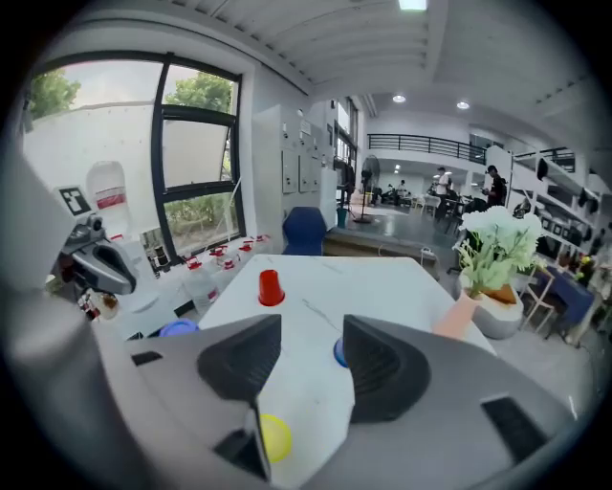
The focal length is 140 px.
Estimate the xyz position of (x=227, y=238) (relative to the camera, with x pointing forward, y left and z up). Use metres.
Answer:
(1.757, 1.117, 0.061)

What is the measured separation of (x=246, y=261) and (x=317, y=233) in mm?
727

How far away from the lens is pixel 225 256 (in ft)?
3.716

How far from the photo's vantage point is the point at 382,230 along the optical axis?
267.3cm

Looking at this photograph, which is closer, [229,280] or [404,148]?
[229,280]

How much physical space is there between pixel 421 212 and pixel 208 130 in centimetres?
596.3

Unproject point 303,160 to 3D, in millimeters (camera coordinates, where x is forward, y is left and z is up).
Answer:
(1559, 89, 977)

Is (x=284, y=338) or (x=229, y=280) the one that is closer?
(x=284, y=338)

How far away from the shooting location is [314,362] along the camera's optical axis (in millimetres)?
219

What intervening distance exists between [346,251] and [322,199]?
87.1 cm

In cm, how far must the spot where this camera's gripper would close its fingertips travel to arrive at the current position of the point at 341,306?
27.9

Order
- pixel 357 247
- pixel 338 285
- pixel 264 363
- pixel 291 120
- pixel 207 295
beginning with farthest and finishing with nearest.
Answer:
pixel 357 247
pixel 291 120
pixel 207 295
pixel 338 285
pixel 264 363

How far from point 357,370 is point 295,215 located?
4.649 feet

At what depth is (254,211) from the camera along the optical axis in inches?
65.23

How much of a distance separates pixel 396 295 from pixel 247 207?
181.6 centimetres

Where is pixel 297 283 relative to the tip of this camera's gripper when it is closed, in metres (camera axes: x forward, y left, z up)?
(0.329, 0.034, -0.072)

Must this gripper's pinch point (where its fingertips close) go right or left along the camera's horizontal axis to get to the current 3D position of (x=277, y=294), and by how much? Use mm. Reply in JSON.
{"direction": "left", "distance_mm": 78}

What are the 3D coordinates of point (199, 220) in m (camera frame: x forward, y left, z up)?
(1.444, 1.319, 0.269)

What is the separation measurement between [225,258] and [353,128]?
6399 mm

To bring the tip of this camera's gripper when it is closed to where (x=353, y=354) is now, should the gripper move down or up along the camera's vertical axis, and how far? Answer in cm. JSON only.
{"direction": "down", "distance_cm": 3.0}

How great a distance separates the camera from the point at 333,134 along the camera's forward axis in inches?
117.21

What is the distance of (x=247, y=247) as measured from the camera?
51.47 inches

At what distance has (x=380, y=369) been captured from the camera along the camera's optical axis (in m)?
0.064

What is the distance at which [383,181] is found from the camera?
17.818ft

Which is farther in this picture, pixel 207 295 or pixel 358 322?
pixel 207 295

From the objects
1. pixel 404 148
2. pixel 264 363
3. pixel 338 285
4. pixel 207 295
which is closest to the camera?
pixel 264 363

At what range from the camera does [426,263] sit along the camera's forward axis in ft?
5.540
